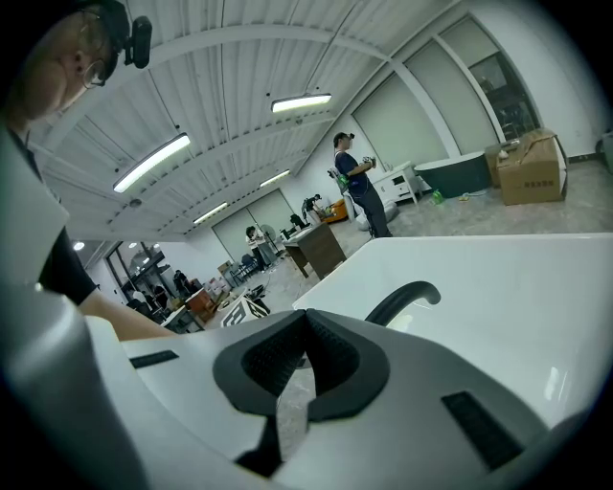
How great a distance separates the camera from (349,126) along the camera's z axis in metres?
3.166

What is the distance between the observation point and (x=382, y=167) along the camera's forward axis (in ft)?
10.656

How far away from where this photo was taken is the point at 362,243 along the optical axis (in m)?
2.504

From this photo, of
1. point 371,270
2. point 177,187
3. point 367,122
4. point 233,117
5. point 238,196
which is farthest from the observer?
point 238,196

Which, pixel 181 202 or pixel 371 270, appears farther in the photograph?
pixel 181 202

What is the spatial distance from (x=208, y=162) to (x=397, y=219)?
366.2cm

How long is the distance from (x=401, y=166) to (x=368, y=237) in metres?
1.843

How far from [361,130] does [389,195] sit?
1826 mm

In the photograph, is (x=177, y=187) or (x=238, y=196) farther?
(x=238, y=196)

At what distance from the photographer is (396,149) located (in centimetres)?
273.3

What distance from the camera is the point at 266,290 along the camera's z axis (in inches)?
117.25

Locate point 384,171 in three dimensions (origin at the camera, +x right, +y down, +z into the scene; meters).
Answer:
(1.934, -1.774, 3.285)

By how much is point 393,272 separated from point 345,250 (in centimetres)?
177.2

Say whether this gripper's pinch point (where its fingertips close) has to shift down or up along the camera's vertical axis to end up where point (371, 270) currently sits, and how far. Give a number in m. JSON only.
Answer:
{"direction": "down", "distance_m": 0.152}

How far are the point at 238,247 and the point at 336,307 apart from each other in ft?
15.077

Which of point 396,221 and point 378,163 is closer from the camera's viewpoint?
point 396,221

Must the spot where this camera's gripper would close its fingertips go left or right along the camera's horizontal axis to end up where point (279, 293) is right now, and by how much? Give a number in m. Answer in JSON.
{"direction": "left", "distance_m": 0.538}

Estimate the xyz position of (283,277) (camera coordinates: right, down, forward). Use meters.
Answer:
(-0.561, 0.810, 3.148)

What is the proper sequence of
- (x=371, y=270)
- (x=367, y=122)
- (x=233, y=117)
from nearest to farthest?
(x=371, y=270) < (x=233, y=117) < (x=367, y=122)

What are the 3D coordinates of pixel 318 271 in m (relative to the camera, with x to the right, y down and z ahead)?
(0.114, 0.376, 1.752)

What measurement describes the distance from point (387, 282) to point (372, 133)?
12.126 feet

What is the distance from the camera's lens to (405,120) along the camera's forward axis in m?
2.145

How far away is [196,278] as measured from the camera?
14.061ft

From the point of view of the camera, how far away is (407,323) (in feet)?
2.438

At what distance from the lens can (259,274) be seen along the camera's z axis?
4.569 meters

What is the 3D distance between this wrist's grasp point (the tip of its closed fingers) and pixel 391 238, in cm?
94.8

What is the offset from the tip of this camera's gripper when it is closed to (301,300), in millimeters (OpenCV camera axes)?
(-42, 308, 738)
